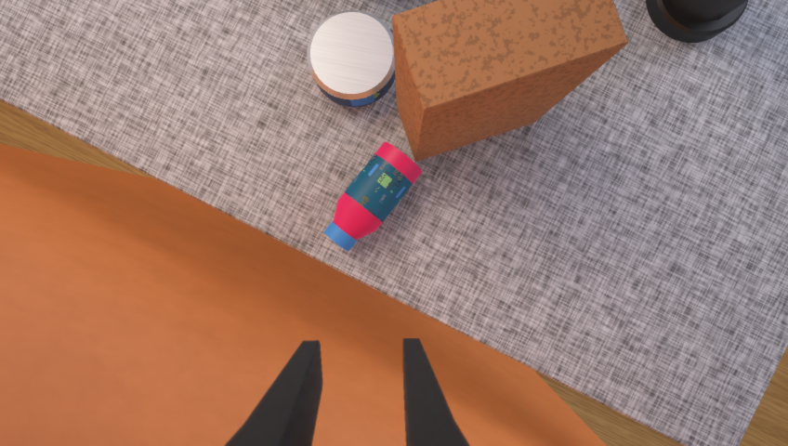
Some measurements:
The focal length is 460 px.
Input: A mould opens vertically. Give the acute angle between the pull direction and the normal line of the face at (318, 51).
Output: Approx. 0 degrees.
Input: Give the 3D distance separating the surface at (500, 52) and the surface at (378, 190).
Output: Approx. 18 centimeters.
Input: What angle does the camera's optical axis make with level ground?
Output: Approx. 88 degrees.
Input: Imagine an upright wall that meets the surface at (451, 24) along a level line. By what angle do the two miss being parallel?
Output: Approx. 90 degrees.
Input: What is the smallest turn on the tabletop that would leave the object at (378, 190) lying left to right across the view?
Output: Approx. 52 degrees.
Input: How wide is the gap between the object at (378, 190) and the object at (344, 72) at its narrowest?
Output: Approx. 4 centimeters.
